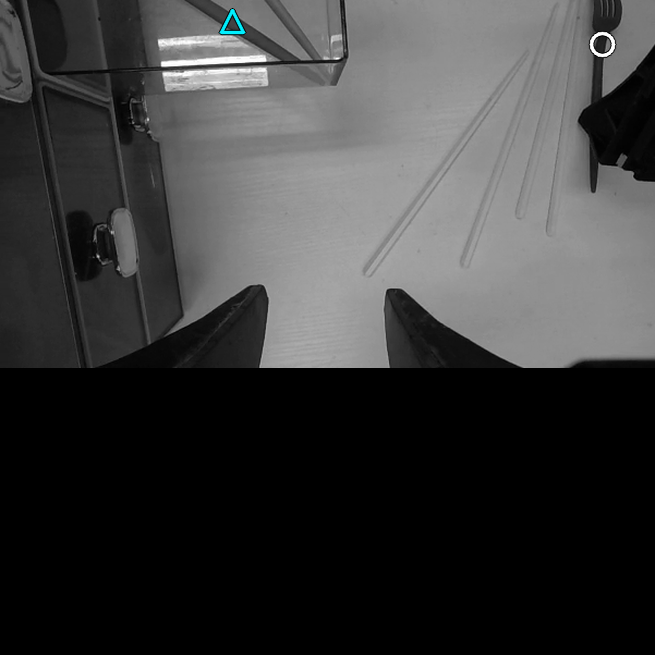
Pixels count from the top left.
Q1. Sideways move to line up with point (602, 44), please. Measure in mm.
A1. 224 mm to the right

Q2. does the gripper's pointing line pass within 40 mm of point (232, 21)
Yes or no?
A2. No

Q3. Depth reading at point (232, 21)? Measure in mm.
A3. Around 252 mm

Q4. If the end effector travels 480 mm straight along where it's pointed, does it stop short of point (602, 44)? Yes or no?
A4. No

